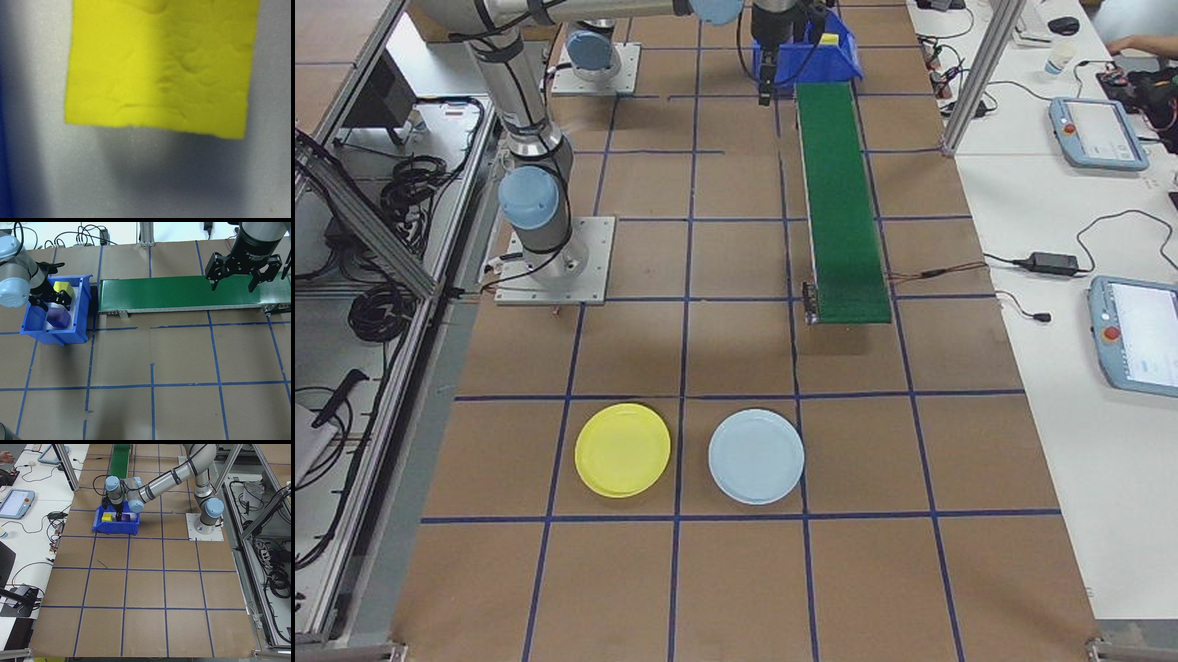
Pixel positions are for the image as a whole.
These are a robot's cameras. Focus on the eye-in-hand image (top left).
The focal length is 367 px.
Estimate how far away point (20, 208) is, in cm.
18.5
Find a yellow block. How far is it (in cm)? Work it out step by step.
Location: (164, 48)
Edge pixels: (71, 39), (252, 52)
Apparent span = sqrt((252 - 71)**2 + (52 - 39)**2) = 181 px
True span ~ 5.7 cm
Distance from the camera = focal length * true span / apparent span = 367 * 5.7 / 181 = 11.6 cm
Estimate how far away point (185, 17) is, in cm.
11.5
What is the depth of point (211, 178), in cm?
18.8
